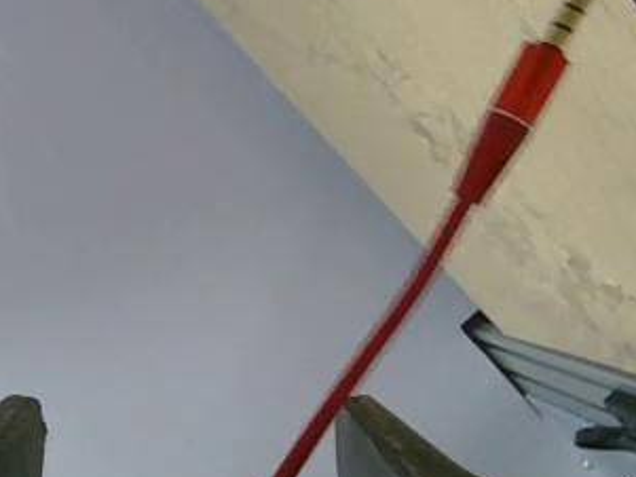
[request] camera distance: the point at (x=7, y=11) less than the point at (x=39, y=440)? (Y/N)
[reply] N
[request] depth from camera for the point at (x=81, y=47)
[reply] 25.5 in
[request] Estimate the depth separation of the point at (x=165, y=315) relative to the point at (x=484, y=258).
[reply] 4.6 in
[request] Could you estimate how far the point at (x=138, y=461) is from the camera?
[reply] 26.2 in
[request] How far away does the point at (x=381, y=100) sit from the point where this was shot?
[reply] 18.6 in
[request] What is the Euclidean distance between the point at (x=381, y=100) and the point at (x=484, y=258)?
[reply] 5.1 in
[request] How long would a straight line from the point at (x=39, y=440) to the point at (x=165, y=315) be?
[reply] 20.7 in
